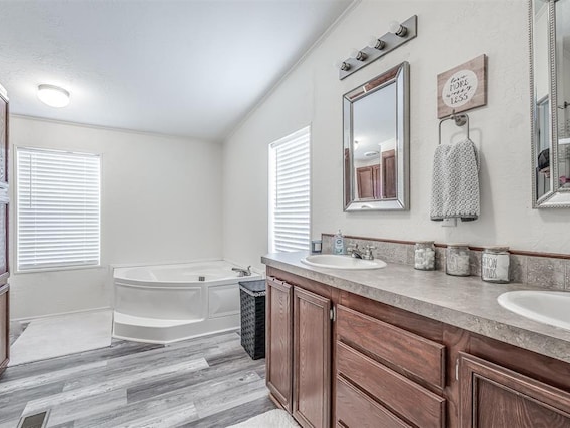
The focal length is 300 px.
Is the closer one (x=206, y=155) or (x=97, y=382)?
(x=97, y=382)

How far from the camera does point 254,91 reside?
3167 millimetres

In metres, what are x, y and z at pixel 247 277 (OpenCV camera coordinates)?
(-0.40, 0.69, 3.29)

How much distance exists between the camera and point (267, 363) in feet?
6.70

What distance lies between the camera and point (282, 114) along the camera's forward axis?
298 cm

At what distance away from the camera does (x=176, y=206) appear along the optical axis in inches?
177

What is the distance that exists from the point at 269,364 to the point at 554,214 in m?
1.77

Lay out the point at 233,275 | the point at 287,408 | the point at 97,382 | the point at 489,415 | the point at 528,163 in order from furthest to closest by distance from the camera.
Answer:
the point at 233,275 > the point at 97,382 > the point at 287,408 > the point at 528,163 > the point at 489,415

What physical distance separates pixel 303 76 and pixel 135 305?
114 inches

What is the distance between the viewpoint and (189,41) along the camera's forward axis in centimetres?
234

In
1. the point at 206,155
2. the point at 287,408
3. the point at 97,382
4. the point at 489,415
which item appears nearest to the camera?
the point at 489,415

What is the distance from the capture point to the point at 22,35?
2246 millimetres

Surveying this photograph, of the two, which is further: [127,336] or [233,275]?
[233,275]

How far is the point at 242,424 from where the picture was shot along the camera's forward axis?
5.89 feet

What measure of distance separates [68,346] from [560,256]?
375cm

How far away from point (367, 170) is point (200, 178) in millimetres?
3260

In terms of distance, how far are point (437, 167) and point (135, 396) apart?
2407 mm

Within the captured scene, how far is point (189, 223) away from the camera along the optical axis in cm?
457

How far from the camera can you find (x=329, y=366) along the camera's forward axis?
1.42 m

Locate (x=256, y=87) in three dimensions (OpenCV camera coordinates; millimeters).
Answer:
(-282, -1291, 3081)

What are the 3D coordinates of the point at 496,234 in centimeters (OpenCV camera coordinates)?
(92, 9, 127)

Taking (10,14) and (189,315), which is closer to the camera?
(10,14)

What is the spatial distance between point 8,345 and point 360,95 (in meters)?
3.40
